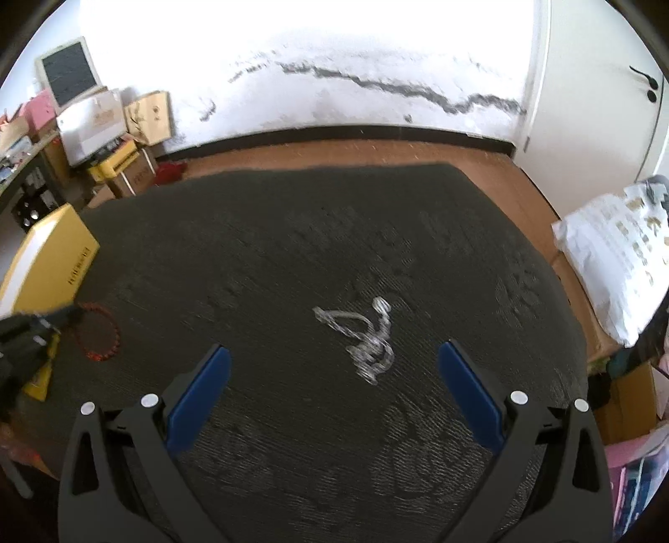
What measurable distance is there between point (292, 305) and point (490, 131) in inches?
66.50

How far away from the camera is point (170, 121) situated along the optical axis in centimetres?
120.2

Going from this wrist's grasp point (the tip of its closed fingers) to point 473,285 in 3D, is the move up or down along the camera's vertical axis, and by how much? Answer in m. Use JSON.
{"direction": "up", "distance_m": 0.025}

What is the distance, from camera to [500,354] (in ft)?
0.611

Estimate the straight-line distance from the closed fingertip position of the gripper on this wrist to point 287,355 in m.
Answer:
0.090

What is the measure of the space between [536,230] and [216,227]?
4.039 feet

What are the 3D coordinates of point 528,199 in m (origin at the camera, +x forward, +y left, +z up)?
(1.038, -1.026, 0.398)

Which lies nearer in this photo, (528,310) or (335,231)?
(528,310)

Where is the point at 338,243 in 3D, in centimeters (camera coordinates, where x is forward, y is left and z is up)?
(27.6, -0.3, 3.3)

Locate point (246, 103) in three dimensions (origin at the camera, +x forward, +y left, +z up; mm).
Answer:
(1189, 526, 993)

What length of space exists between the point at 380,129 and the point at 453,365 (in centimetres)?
152.2

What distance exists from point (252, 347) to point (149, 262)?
20.8 centimetres

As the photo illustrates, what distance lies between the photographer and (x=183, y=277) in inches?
10.20

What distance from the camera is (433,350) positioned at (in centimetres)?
19.7

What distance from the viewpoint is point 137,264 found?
0.914 feet

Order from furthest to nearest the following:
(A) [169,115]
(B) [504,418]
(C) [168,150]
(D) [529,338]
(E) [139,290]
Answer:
(C) [168,150] → (A) [169,115] → (E) [139,290] → (D) [529,338] → (B) [504,418]

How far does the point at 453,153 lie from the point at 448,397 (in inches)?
59.17

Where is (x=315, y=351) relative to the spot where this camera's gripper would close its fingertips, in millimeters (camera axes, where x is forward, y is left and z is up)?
(75, 18, -28)

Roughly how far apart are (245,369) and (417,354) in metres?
0.144

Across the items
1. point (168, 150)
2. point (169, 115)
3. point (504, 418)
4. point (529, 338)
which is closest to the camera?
point (504, 418)

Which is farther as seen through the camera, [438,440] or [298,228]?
[298,228]

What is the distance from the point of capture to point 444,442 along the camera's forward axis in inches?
5.87

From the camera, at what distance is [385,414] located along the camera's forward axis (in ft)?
0.553

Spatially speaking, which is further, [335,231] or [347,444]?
[335,231]

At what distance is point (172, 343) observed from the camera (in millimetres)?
209

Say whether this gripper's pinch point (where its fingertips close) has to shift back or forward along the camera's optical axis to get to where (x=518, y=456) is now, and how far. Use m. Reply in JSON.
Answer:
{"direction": "back", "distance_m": 0.091}

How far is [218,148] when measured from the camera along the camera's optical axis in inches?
55.28
